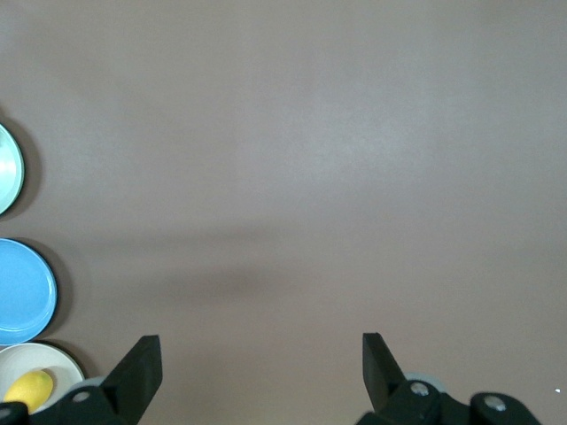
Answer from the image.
Question: Locate the beige plate with one point. Answer "NOT_FOUND" if you can't see it.
Answer: (x=55, y=358)

Question: Can you tell how far the point at (x=166, y=324) is from the camera? (Unit: centimeters)
Answer: around 62.8 cm

